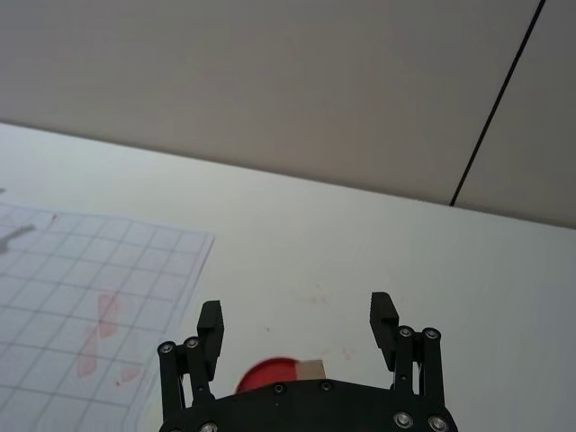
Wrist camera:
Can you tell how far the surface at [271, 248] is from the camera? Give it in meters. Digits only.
0.370

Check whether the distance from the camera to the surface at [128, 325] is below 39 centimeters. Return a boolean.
true

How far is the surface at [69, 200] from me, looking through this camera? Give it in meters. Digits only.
0.399

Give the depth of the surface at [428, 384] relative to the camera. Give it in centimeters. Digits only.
13.2

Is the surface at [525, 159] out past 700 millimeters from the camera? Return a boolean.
false

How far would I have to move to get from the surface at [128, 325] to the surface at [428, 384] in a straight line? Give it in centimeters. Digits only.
24.5

